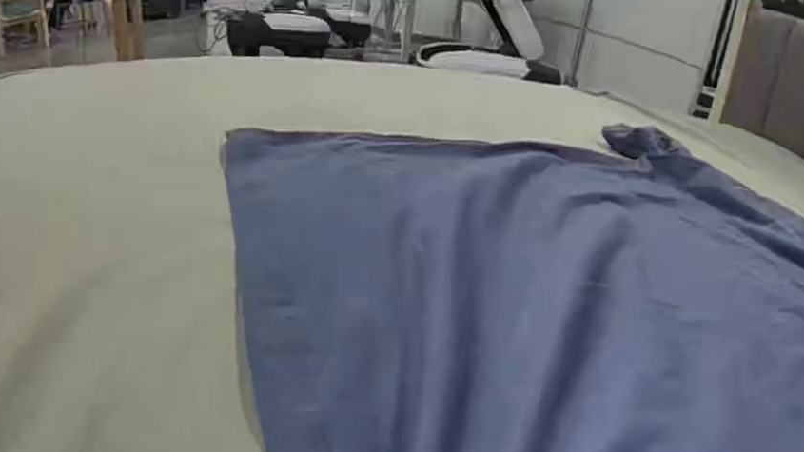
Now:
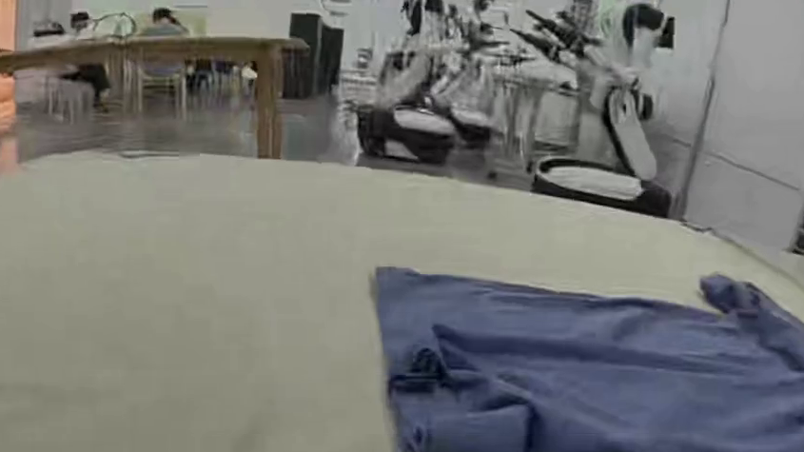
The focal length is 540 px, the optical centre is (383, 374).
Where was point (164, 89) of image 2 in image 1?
[24, 28]
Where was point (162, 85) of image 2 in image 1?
[22, 24]
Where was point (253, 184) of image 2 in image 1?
[103, 81]
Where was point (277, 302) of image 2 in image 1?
[110, 178]
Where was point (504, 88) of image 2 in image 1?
out of view
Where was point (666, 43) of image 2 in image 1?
out of view
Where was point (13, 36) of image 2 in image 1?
out of view
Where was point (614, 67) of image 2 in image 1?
out of view
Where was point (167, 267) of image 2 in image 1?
out of view
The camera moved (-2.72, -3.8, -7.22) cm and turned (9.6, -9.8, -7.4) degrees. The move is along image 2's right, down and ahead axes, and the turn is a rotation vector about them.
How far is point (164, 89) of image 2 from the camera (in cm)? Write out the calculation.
In image 1: (24, 28)
Lens distortion: too large to triangulate
Estimated depth ~ 556.5 cm
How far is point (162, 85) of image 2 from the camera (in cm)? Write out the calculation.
In image 1: (22, 24)
Lens distortion: too large to triangulate
Estimated depth ~ 549.5 cm
